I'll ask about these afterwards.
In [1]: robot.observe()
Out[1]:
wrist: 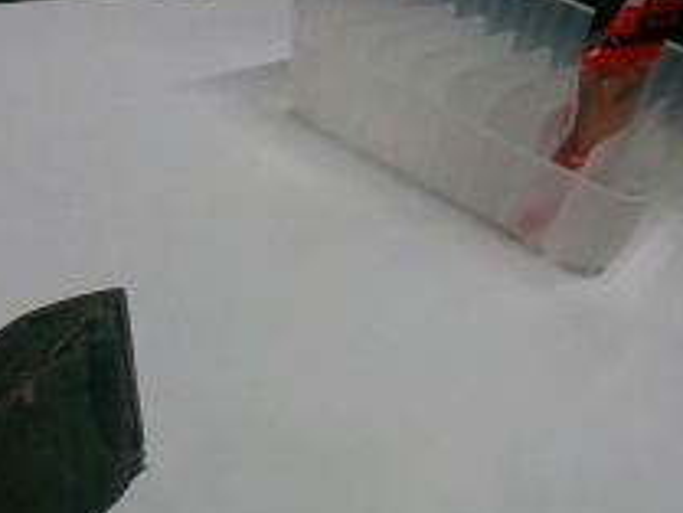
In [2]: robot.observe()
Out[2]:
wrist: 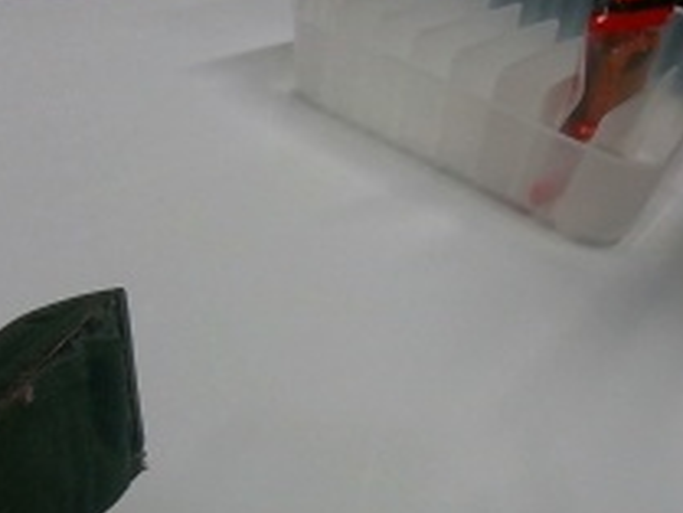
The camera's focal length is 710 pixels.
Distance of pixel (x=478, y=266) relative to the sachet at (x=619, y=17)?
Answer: 13.2 centimetres.
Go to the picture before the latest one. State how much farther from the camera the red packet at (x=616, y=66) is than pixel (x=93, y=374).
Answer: 25.6 centimetres.
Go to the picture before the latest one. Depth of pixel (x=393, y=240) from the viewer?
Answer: 34.5 centimetres.
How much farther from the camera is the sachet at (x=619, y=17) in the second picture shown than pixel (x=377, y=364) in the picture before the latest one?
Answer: 4.9 centimetres.
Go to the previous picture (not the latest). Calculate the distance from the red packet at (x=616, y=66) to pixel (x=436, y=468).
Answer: 21.8 centimetres.
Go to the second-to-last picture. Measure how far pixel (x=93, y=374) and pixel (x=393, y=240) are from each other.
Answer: 27.0 centimetres.
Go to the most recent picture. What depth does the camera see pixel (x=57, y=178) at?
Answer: 32.1 centimetres.
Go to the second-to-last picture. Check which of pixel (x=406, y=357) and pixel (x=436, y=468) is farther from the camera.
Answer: Pixel (x=406, y=357).
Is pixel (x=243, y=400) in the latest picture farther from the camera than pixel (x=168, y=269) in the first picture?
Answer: No.
